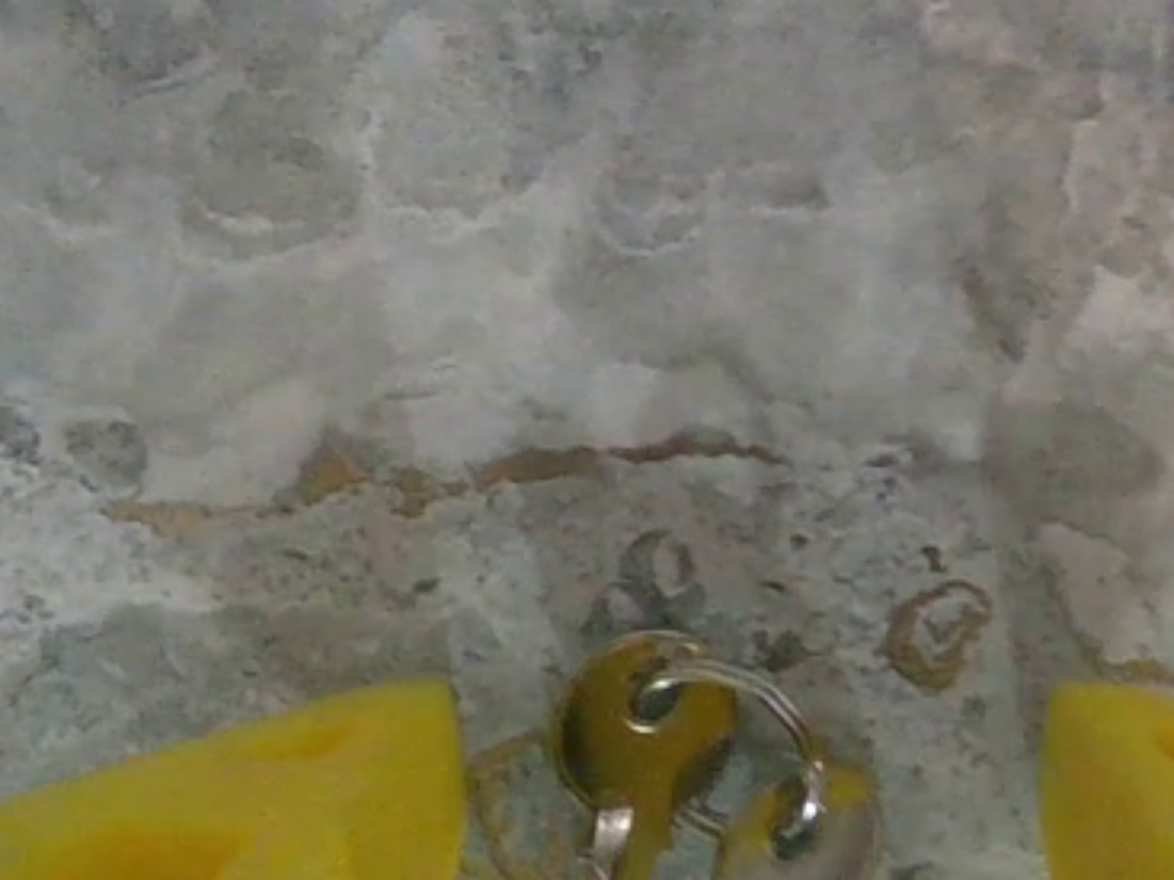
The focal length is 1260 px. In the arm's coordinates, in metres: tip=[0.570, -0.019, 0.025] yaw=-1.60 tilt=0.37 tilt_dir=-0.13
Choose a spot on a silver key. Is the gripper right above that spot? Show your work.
Silver key: pixel (801, 872)
Going straight down, the gripper lands at: (749, 747)
Error right in the picture ≈ 0.004 m
Error up in the picture ≈ -0.011 m
Picture right, in the arm's axes = (cos(yaw), sin(yaw)) = (cos(-1.60), sin(-1.60)) = (-0.029, -1.000)
Picture up, in the arm's axes = (-sin(yaw), cos(yaw)) = (1.000, -0.029)
Move = error right * picture right + error up * picture up = 0.004 * (-0.029, -1.000) + (-0.011) * (1.000, -0.029) = (-0.011, -0.004) m
Goal = tip + move = (0.570, -0.019) + (-0.011, -0.004) = (0.559, -0.023) m
Length of the move = sqrt((-0.011)^2 + (-0.004)^2) = 0.012 m
Lined up (within 0.02 m)? 0.012 < 0.02, so yes
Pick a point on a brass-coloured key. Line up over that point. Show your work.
Brass-coloured key: pixel (618, 747)
Going straight down, the gripper lands at: (749, 747)
Error right in the picture ≈ -0.009 m
Error up in the picture ≈ 0.001 m
Picture right, in the arm's axes = (cos(yaw), sin(yaw)) = (cos(-1.60), sin(-1.60)) = (-0.029, -1.000)
Picture up, in the arm's axes = (-sin(yaw), cos(yaw)) = (1.000, -0.029)
Move = error right * picture right + error up * picture up = -0.009 * (-0.029, -1.000) + 0.001 * (1.000, -0.029) = (0.001, 0.009) m
Goal = tip + move = (0.570, -0.019) + (0.001, 0.009) = (0.571, -0.010) m
Length of the move = sqrt(0.001^2 + 0.009^2) = 0.009 m
Lined up already (within 0.02 m)? 0.009 < 0.02, so yes
